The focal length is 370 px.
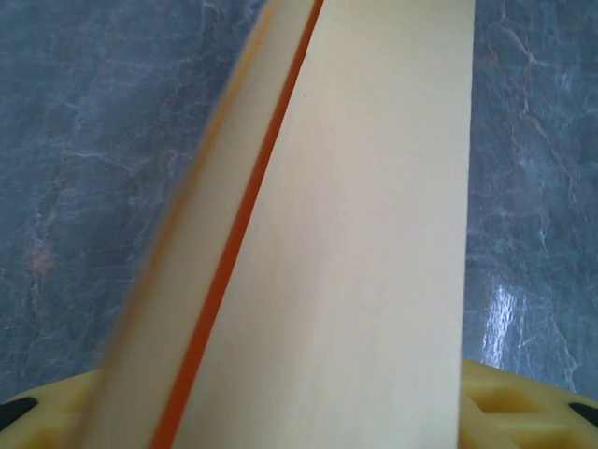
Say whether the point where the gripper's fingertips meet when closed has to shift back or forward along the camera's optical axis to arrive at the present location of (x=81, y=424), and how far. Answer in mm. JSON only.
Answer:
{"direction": "back", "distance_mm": 34}

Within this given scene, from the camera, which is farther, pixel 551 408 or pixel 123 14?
pixel 123 14

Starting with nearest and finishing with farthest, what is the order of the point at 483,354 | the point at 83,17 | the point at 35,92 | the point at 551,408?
the point at 551,408
the point at 483,354
the point at 35,92
the point at 83,17

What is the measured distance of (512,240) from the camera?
184 mm

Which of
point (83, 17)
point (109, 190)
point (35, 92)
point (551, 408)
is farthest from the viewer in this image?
point (83, 17)

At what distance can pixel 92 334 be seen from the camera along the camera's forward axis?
0.543ft

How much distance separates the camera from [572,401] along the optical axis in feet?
0.21

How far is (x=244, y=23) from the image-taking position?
9.72 inches

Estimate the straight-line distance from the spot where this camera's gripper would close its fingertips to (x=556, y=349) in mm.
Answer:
136

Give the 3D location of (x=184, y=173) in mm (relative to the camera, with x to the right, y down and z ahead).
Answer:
(-60, -28, 200)

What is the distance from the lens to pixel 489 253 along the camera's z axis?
0.594 ft

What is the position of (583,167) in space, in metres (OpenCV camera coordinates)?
(0.159, -0.032, 0.200)

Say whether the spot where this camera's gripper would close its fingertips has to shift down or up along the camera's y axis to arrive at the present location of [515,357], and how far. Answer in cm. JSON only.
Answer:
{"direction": "down", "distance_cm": 2.4}

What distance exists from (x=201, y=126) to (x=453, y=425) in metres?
0.20

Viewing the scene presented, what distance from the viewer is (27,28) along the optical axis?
244mm

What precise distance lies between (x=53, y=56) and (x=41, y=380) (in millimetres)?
197

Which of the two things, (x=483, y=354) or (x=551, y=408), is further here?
(x=483, y=354)

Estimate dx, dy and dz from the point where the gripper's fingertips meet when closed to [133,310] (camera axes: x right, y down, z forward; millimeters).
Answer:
(-76, 5, 77)

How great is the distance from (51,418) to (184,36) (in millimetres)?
243

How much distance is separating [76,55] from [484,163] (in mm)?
259

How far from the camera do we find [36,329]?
0.545ft

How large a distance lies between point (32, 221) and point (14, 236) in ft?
0.04

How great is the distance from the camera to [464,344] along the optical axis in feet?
0.54

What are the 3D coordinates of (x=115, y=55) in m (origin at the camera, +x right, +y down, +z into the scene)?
(-0.115, -0.109, 0.235)

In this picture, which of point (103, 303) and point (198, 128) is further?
point (198, 128)

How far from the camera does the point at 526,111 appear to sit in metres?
0.22
